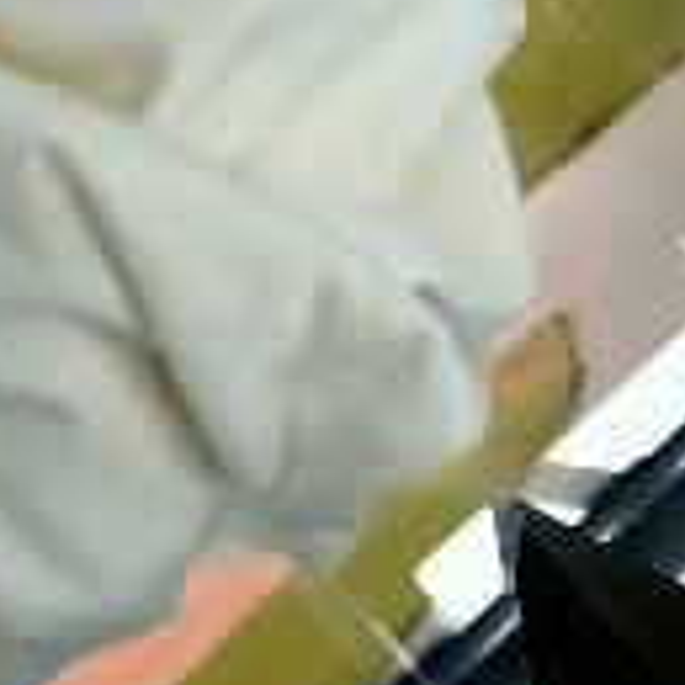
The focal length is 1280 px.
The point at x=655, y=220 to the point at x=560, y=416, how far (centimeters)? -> ~6.9 cm
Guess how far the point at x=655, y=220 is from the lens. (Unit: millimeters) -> The point at x=655, y=220 sits about 413 mm away.
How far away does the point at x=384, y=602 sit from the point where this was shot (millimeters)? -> Its depth is about 414 mm.
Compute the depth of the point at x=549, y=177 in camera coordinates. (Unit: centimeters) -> 39.4 cm, roughly.
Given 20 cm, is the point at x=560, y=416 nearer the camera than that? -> no
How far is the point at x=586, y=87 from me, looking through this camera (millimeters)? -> That's 391 mm.
